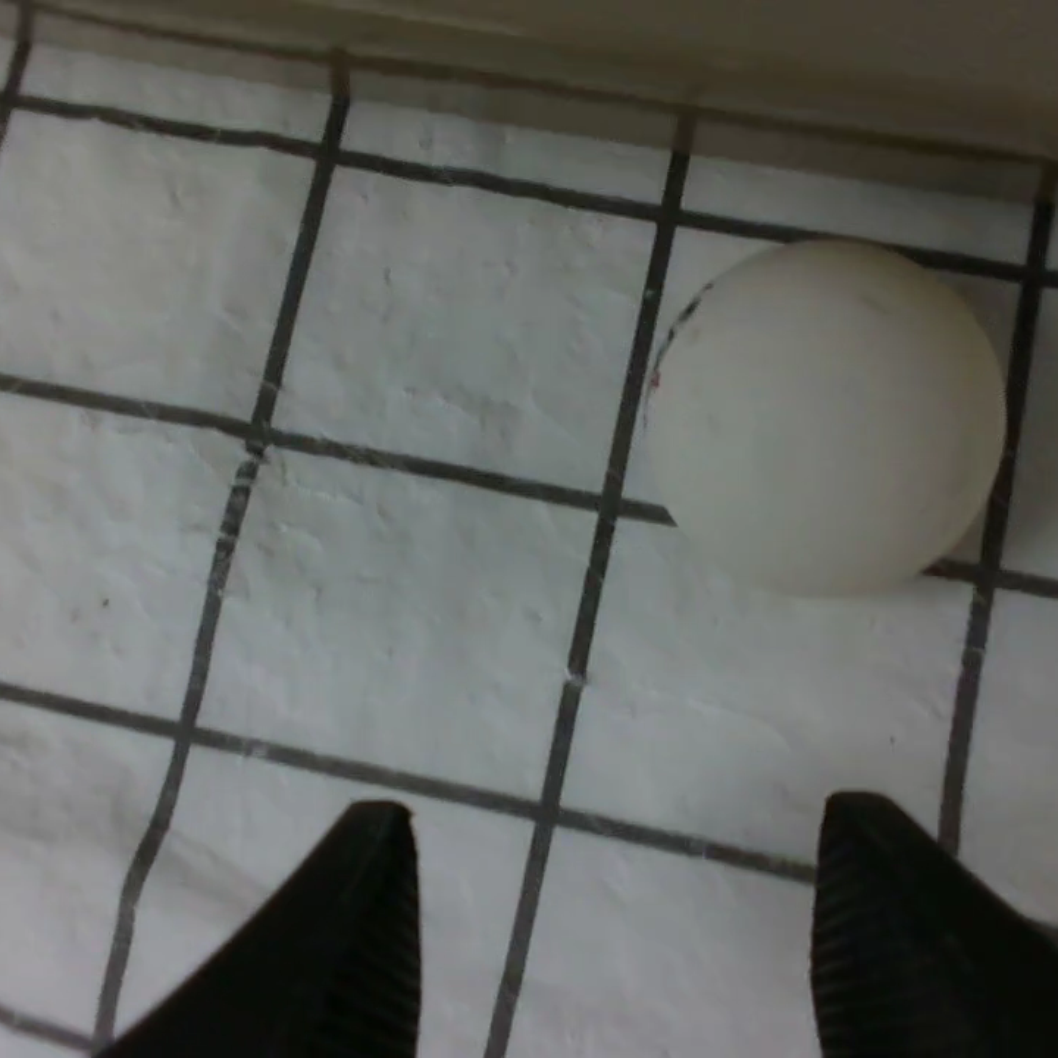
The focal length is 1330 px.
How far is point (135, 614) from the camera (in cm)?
17.6
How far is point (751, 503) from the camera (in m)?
0.142
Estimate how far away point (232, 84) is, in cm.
19.0
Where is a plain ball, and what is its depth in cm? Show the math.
Position in the image: (828, 409)
Edges: (645, 419), (1004, 419)
Span in pixels = 1004 − 645 = 359 px
Physical span ≈ 3.9 cm
Distance from the camera = focal length × physical span / span in pixels = 1330 × 3.9 / 359 = 14.4 cm
